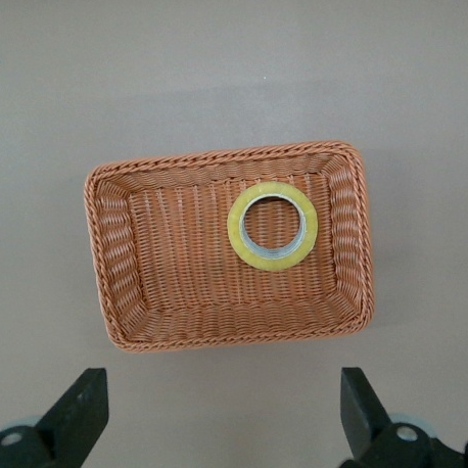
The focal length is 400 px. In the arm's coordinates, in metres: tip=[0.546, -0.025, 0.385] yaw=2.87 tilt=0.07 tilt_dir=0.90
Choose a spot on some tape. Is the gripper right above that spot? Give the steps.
Tape: at (266, 259)
Spot straight below the gripper: (250, 230)
Error right in the picture: about 0.020 m
Error up in the picture: about -0.028 m
Picture right, in the arm's axes = (cos(yaw), sin(yaw)) = (cos(2.87), sin(2.87)) = (-0.963, 0.268)
Picture up, in the arm's axes = (-sin(yaw), cos(yaw)) = (-0.268, -0.963)
Move = error right * picture right + error up * picture up = 0.020 * (-0.963, 0.268) + (-0.028) * (-0.268, -0.963) = (-0.012, 0.032) m
Goal = tip + move = (0.546, -0.025) + (-0.012, 0.032) = (0.534, 0.007) m
Length of the move = sqrt((-0.012)^2 + 0.032^2) = 0.034 m
Lined up (within 0.02 m)? 0.034 >= 0.02, so no
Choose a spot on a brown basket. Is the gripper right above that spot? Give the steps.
Brown basket: at (178, 289)
Spot straight below the gripper: (250, 230)
Error right in the picture: about -0.104 m
Error up in the picture: about -0.083 m
Picture right, in the arm's axes = (cos(yaw), sin(yaw)) = (cos(2.87), sin(2.87)) = (-0.963, 0.268)
Picture up, in the arm's axes = (-sin(yaw), cos(yaw)) = (-0.268, -0.963)
Move = error right * picture right + error up * picture up = -0.104 * (-0.963, 0.268) + (-0.083) * (-0.268, -0.963) = (0.122, 0.052) m
Goal = tip + move = (0.546, -0.025) + (0.122, 0.052) = (0.668, 0.027) m
Length of the move = sqrt(0.122^2 + 0.052^2) = 0.133 m
Lined up (within 0.02 m)? 0.133 >= 0.02, so no
